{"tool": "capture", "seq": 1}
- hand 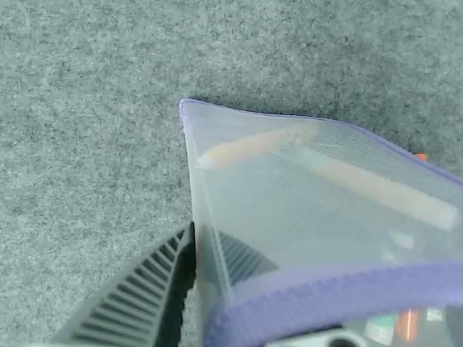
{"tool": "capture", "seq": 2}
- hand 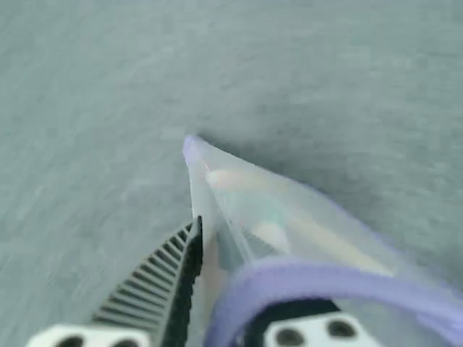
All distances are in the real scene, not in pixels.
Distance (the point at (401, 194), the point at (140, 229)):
25 cm.
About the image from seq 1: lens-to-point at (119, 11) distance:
26 cm.
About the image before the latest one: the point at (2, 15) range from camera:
26 cm.
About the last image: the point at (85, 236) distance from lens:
28 cm.
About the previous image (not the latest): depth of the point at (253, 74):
27 cm.
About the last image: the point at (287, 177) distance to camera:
31 cm.
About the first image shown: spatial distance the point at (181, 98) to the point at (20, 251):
16 cm.
